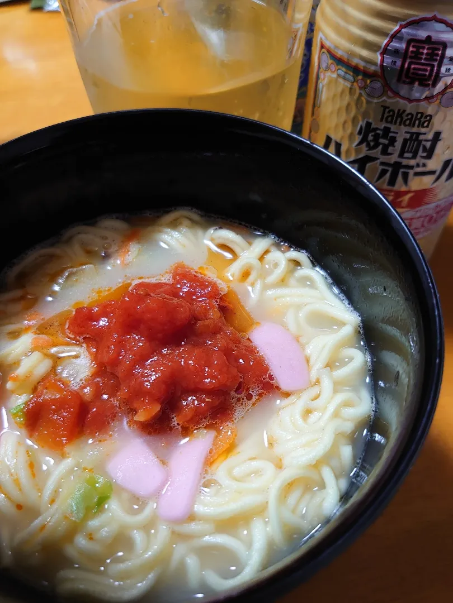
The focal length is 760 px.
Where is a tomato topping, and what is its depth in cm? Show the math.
Pixel: (153, 363)
Edge pixels: (24, 410), (248, 323)
Size in pixels = √((248 - 24)² + (410 - 323)²) = 240 px
Real size ≈ 7.2 cm
Depth = focal length · real size / size in pixels = 760 · 7.2 / 240 = 22.8 cm
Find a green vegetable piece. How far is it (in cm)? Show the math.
Pixel: (89, 496)
Edge pixels: (70, 516), (105, 478)
Size in pixels = √((105 - 70)² + (516 - 478)²) = 52 px
Real size ≈ 1.5 cm
Depth = focal length · real size / size in pixels = 760 · 1.5 / 52 = 21.9 cm
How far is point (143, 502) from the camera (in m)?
0.218
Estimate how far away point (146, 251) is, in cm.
27.8
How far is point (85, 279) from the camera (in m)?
0.267
